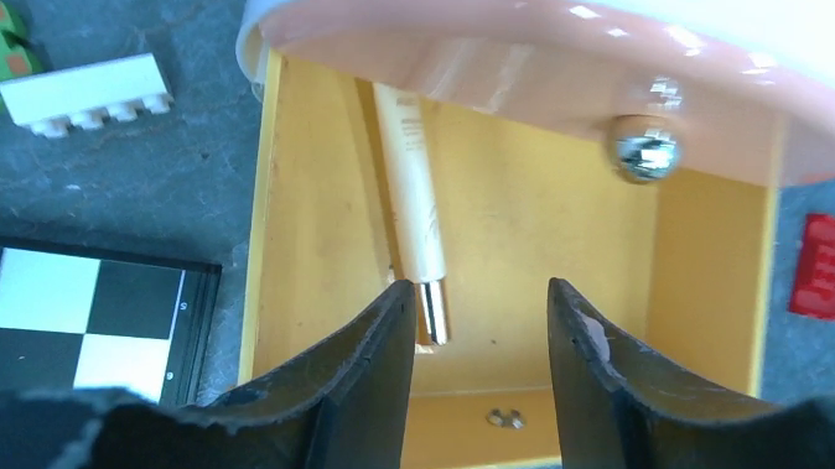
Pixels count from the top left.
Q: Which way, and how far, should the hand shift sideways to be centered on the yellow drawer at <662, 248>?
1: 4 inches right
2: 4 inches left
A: 1
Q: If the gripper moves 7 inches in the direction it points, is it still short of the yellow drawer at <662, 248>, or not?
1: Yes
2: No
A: 2
